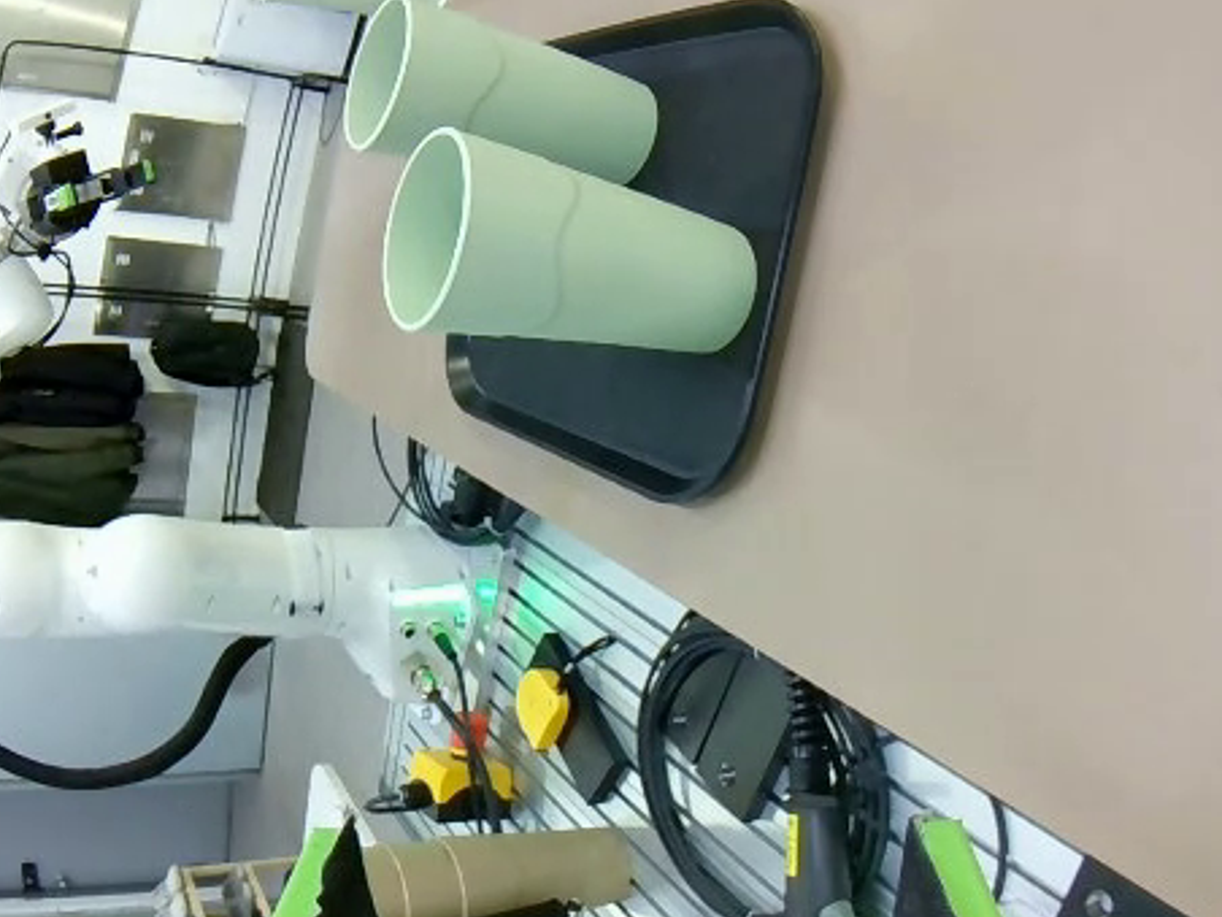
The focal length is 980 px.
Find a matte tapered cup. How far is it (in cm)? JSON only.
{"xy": [506, 242], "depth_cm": 36.6}
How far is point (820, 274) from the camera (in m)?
0.420
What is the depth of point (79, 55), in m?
3.263
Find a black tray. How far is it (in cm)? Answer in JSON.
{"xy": [650, 417], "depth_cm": 52.5}
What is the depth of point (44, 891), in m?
4.305
